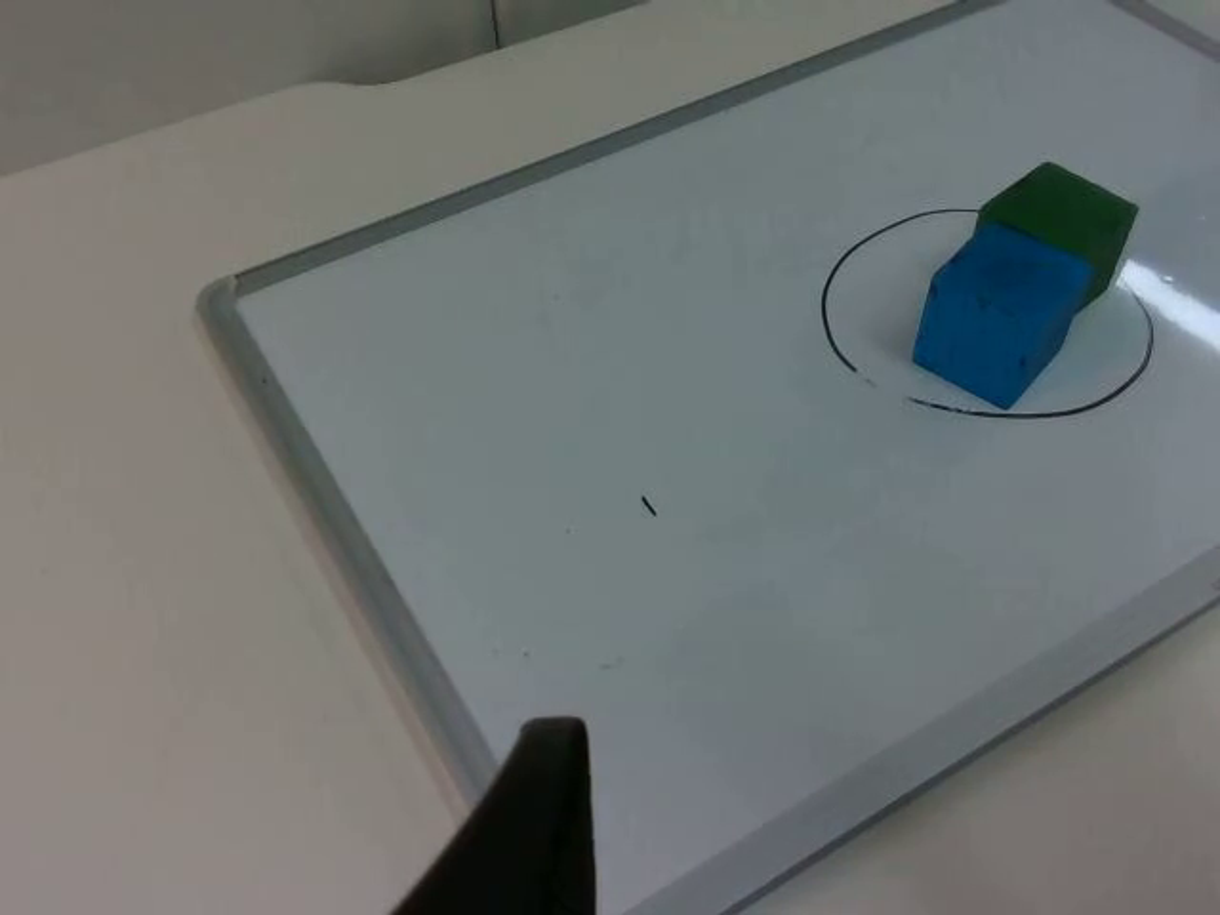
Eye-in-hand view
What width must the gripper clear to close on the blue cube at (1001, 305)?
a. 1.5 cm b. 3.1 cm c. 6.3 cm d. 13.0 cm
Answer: c
